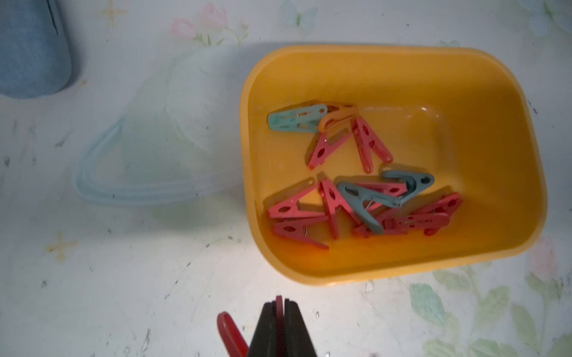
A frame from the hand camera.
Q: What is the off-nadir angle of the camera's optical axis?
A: Approximately 14 degrees.
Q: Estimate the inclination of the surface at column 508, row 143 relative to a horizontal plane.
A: Approximately 87 degrees.
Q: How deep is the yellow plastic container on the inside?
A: Approximately 6.3 centimetres.
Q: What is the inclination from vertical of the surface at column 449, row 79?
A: Approximately 7 degrees.
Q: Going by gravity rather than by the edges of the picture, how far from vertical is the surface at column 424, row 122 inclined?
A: Approximately 89 degrees.
